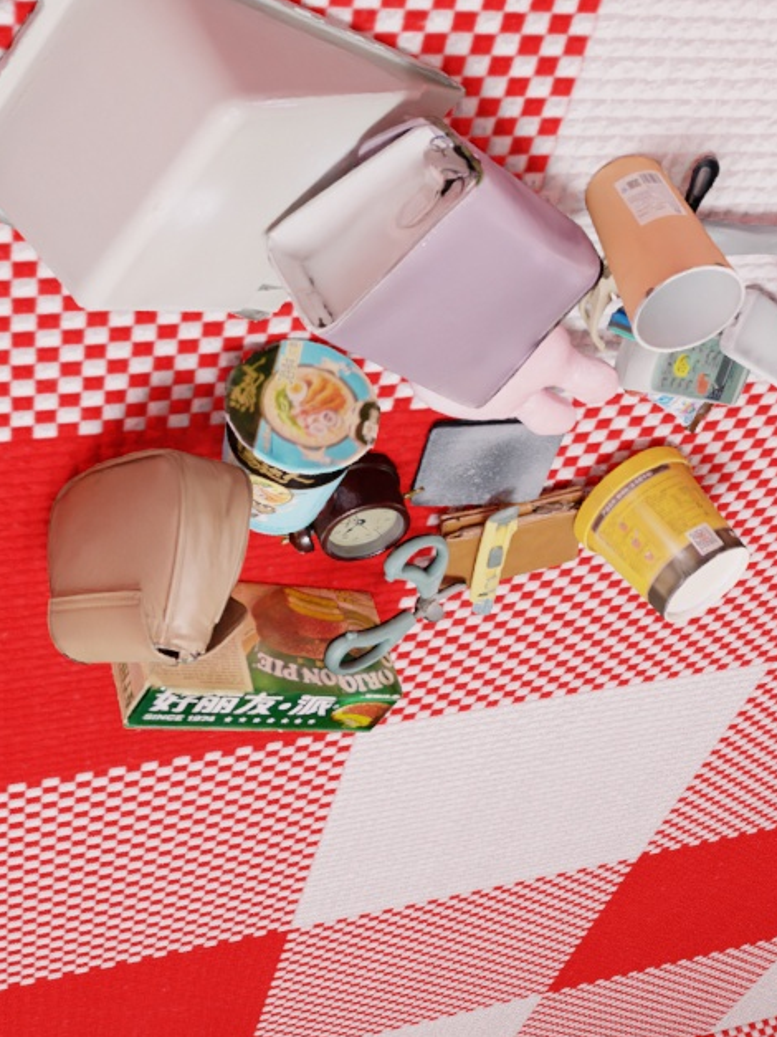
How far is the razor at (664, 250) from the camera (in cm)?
107.8
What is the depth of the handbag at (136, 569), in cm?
106.3
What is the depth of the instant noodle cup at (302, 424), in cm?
108.8
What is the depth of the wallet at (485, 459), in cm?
124.3
